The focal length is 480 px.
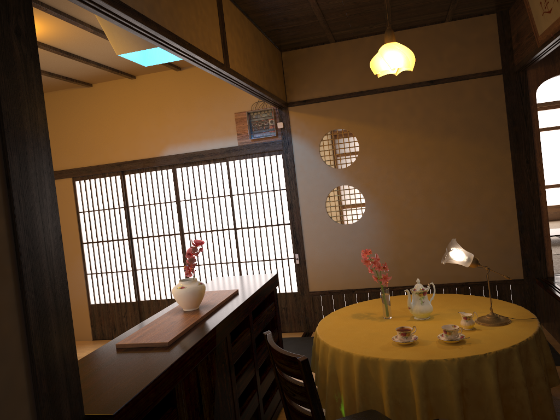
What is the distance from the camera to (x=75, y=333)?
19.6 feet

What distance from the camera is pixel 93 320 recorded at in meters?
5.92

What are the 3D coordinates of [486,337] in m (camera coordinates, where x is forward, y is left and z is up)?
(2.60, -1.11, -0.76)

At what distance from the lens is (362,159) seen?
505 centimetres

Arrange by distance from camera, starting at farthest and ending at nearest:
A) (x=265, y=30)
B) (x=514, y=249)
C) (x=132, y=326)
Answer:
1. (x=132, y=326)
2. (x=514, y=249)
3. (x=265, y=30)

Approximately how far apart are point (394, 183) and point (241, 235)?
305cm

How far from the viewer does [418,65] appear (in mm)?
4870

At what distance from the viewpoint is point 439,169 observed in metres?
4.87

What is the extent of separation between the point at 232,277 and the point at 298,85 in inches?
94.0

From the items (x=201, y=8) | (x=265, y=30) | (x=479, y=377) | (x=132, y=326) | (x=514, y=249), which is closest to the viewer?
(x=479, y=377)

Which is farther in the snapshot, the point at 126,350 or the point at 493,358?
the point at 493,358

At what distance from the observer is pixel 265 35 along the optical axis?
455 centimetres

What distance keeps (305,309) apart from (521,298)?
85.0 inches

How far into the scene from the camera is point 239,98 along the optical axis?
5324mm

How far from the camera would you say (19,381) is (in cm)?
134

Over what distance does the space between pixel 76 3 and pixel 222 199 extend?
5682mm

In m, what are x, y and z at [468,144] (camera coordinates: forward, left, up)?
(4.80, -1.87, 0.51)

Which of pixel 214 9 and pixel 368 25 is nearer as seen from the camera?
pixel 214 9

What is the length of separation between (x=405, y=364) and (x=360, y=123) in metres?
3.06

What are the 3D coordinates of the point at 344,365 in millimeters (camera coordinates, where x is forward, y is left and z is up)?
(2638, -353, -920)

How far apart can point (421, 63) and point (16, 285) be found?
14.4 feet

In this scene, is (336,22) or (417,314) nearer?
(417,314)

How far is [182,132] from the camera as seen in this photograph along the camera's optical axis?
5.50m
